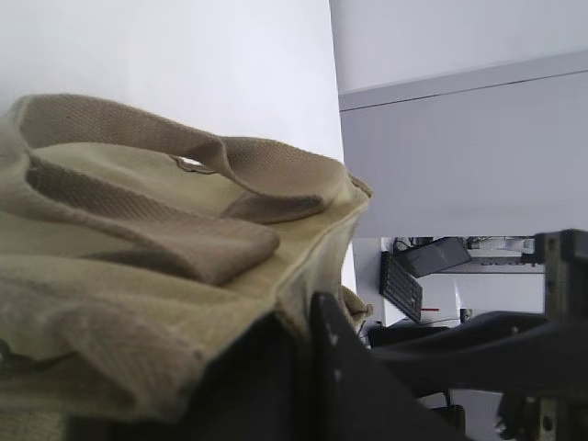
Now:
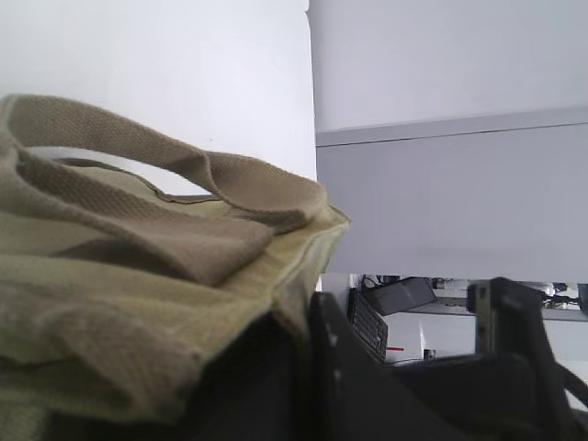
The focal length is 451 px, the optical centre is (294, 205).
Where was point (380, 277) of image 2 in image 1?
[413, 239]
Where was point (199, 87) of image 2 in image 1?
[217, 52]
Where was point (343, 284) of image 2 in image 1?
[374, 247]
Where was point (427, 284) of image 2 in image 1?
[461, 244]
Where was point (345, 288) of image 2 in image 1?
[377, 252]
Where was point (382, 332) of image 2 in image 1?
[416, 293]
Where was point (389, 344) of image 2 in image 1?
[423, 306]
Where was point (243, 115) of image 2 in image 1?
[263, 79]
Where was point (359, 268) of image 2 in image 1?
[391, 231]
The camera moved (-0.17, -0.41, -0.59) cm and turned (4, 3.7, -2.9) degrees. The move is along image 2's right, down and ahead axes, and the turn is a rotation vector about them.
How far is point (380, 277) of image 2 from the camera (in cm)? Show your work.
Same point in image 1: (413, 239)
Lens distortion: small
Without the rotation = (413, 239) rotated by (-4, -3.7, 2.9) degrees = (381, 275)
Shift in y = 275 - 277 = -2 px, too small to triangulate
Depth ≈ 131.2 cm
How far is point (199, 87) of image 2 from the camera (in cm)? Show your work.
Same point in image 1: (217, 52)
Lens distortion: small
Without the rotation = (217, 52) rotated by (-4, -3.7, 2.9) degrees = (196, 80)
Shift in y = 80 - 87 = -7 px, too small to triangulate
Depth ≈ 42.7 cm
